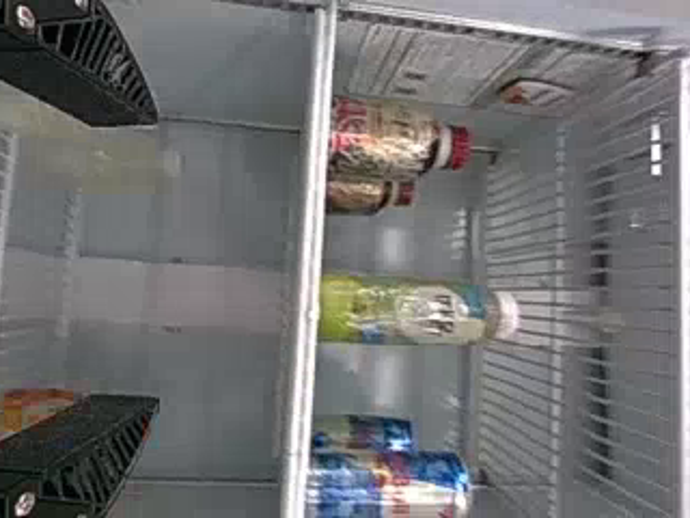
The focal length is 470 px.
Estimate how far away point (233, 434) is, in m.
0.623
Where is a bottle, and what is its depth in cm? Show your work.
Position in the image: (391, 145)
Endpoints: (397, 178), (402, 105)
Span in pixels = sqrt((402 - 397)^2 + (178 - 105)^2) = 73 px
Actual span ≈ 5.9 cm
Distance from the camera = focal length * actual span / span in pixels = 470 * 5.9 / 73 = 38.0 cm
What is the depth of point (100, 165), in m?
0.466
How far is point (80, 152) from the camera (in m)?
0.459
